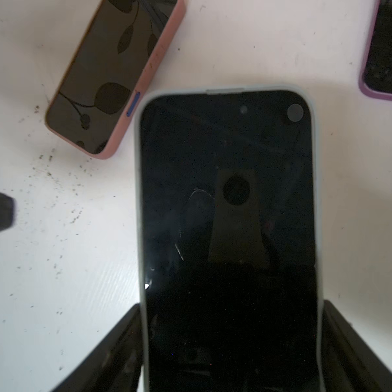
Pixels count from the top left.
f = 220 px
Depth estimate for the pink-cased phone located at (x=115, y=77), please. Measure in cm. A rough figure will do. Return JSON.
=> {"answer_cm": 20}
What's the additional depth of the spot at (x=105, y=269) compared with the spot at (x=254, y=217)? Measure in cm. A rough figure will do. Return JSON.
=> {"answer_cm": 11}
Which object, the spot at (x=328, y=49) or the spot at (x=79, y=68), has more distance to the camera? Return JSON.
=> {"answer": "spot at (x=79, y=68)"}
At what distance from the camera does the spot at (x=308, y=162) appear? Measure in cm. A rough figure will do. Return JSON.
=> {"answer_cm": 8}
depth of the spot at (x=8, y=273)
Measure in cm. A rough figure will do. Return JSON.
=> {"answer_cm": 23}
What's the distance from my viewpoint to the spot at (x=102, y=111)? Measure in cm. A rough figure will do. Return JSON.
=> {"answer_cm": 20}
